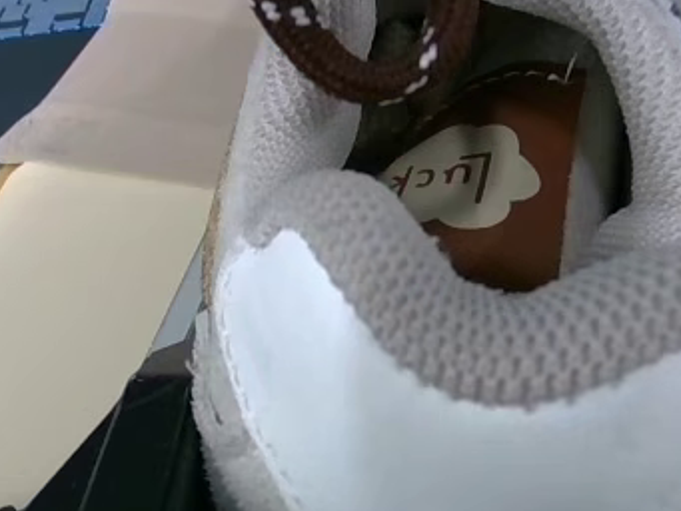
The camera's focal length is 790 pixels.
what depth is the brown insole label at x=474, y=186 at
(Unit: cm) roughly 8.7 cm
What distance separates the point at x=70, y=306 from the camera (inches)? roughly 9.2 in
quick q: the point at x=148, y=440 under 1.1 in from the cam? no
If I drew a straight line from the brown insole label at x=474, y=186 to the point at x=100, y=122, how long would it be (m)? roughly 0.231 m
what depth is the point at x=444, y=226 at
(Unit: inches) roughly 3.4 in
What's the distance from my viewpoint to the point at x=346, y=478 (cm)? roughly 5.6 cm
